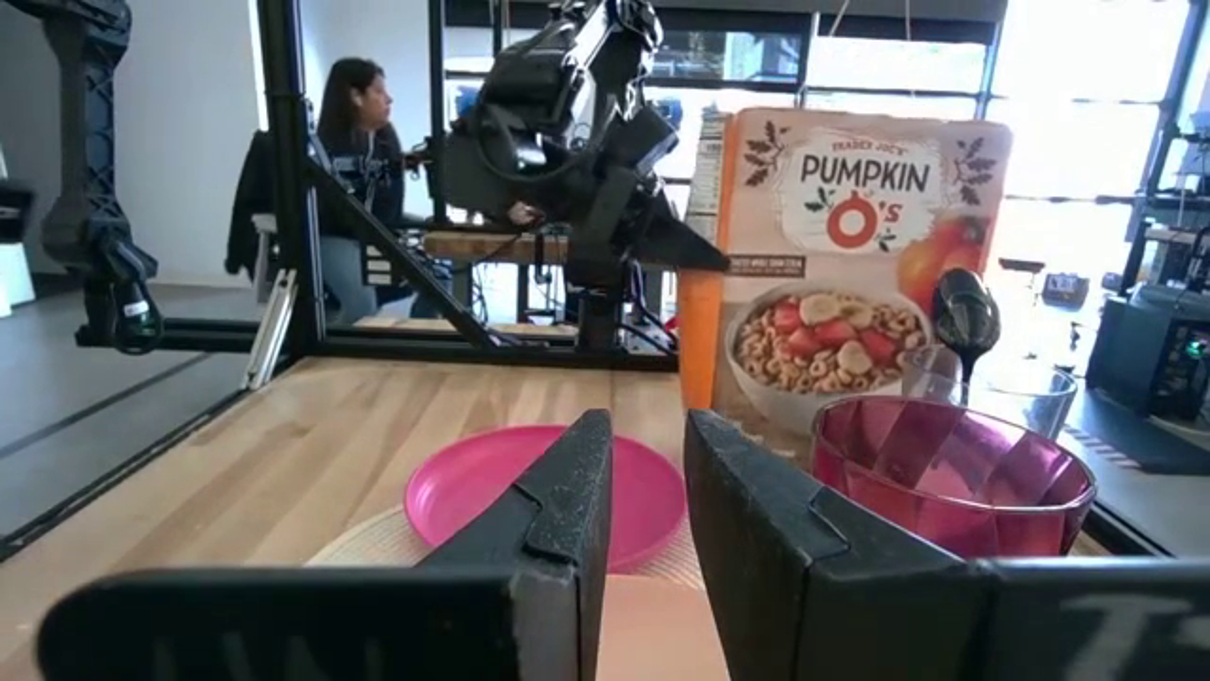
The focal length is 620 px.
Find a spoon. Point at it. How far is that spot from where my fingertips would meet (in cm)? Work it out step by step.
Where the fingertips would meet: pixel (659, 446), depth ≈ 10.9 cm
Spoon: pixel (965, 313), depth ≈ 38.5 cm
Ahead = object depth − fingertip depth = 38.5 − 10.9 = 27.6 cm
Right of the fingertips ≈ 22.1 cm
Down from the fingertips ≈ -3.6 cm
Distance = √(ahead² + right² + down²) = √(27.6² + 22.1² + (-3.6)²) = 35.5 cm
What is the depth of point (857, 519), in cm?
6.7
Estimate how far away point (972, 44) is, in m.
4.213
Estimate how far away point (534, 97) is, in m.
0.473
